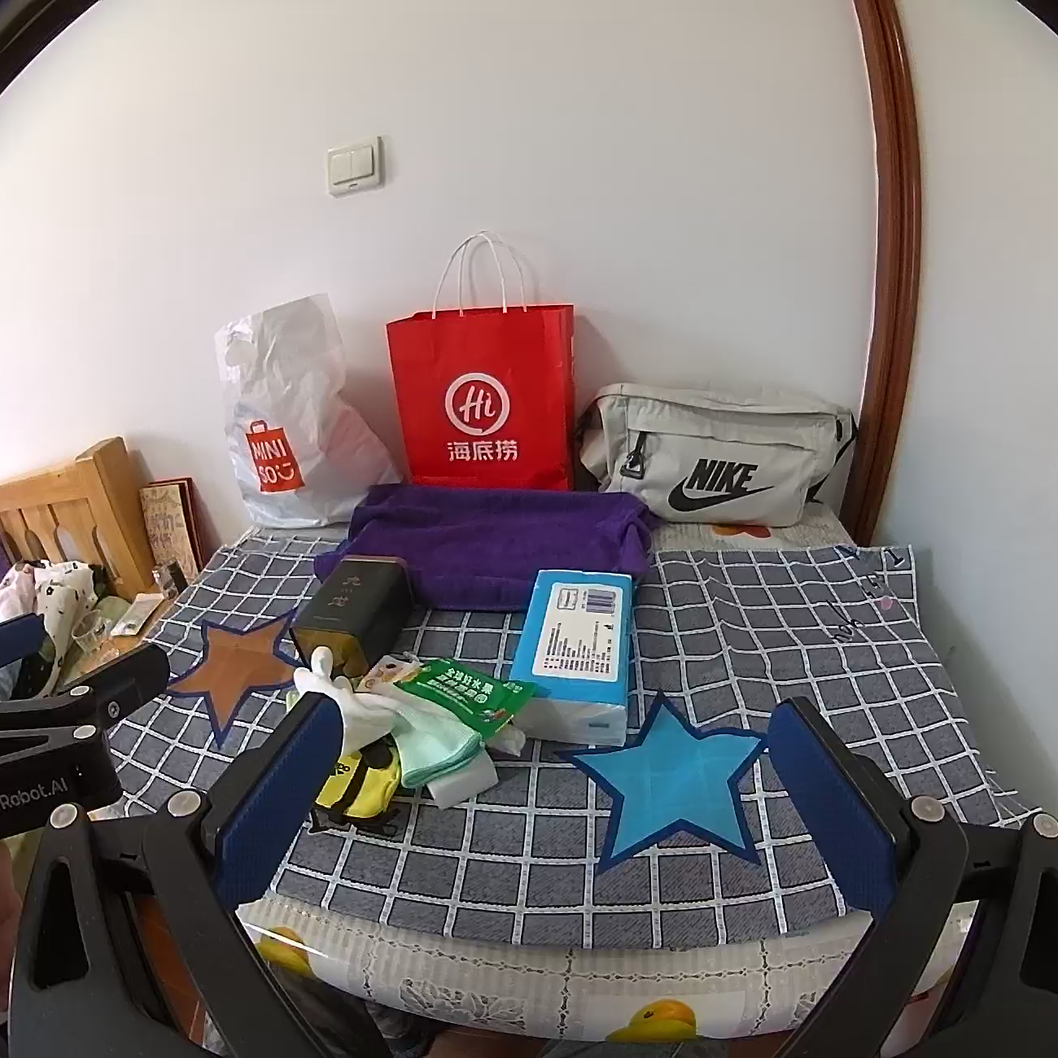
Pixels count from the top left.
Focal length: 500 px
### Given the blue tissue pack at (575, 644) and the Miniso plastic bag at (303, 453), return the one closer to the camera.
The blue tissue pack.

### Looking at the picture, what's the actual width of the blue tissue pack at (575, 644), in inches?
About 3.6 inches, judging by the image.

